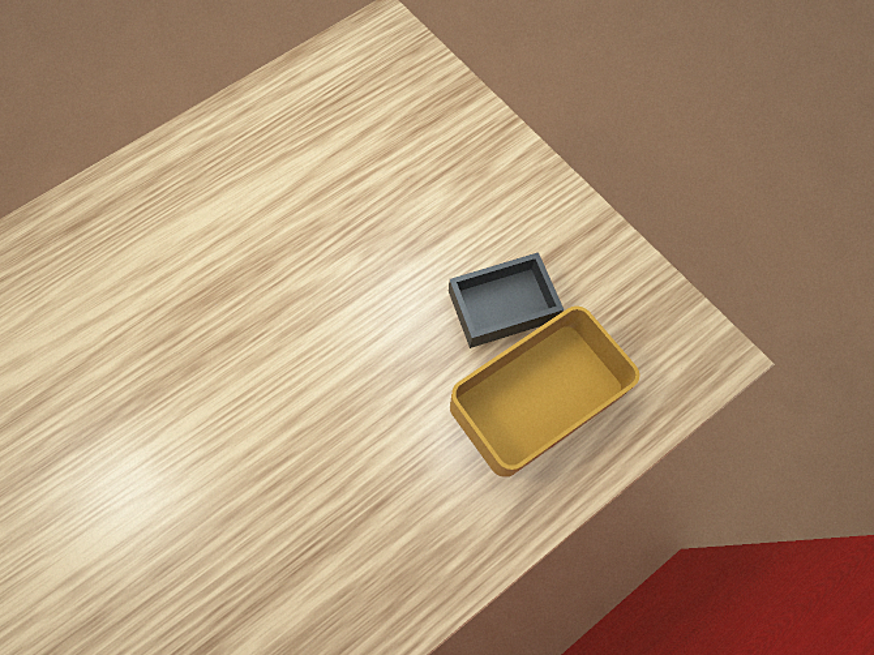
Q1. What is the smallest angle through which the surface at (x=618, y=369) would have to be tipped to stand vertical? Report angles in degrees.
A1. 1 deg.

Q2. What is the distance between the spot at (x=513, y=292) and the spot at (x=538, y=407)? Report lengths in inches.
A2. 6 inches.

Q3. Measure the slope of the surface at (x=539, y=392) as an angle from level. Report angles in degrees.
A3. 0 deg.

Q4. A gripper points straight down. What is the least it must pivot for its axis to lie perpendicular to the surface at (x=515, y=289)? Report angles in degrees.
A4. 0 deg.

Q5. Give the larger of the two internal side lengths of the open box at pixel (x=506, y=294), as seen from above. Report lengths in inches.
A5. 4 inches.

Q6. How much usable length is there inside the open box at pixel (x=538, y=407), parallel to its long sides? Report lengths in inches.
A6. 7 inches.

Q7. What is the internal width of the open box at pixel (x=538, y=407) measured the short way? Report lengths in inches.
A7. 4 inches.

